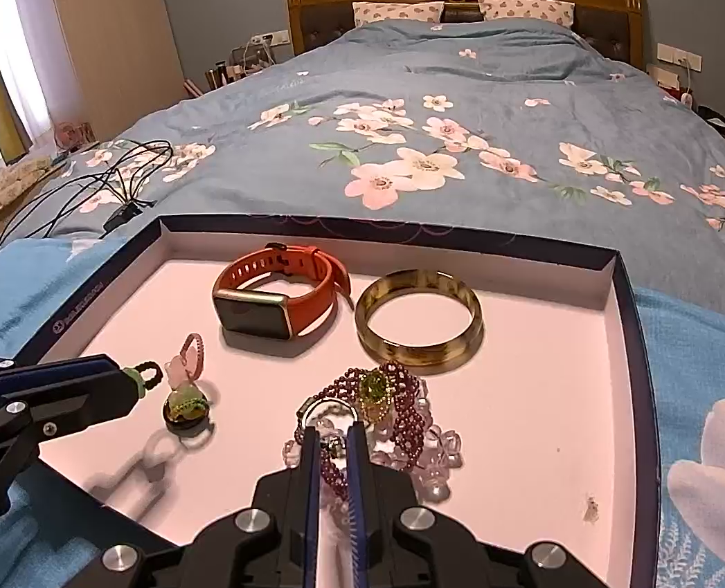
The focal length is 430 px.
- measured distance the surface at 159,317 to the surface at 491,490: 21 cm
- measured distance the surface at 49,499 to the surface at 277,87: 110 cm
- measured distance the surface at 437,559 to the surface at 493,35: 186 cm
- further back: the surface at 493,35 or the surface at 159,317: the surface at 493,35
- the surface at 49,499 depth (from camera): 14 cm
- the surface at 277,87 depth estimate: 102 cm
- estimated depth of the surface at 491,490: 14 cm
